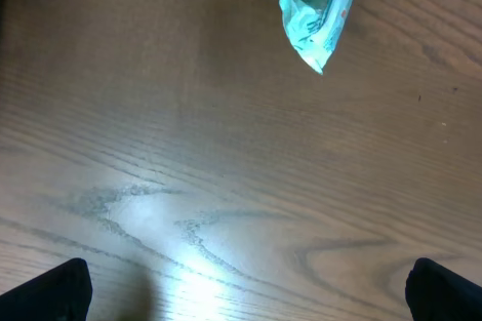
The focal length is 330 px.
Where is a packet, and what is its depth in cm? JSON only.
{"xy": [317, 7], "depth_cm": 26.7}
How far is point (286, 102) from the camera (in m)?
0.307
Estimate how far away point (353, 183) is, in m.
0.329
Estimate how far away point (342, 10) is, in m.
0.269
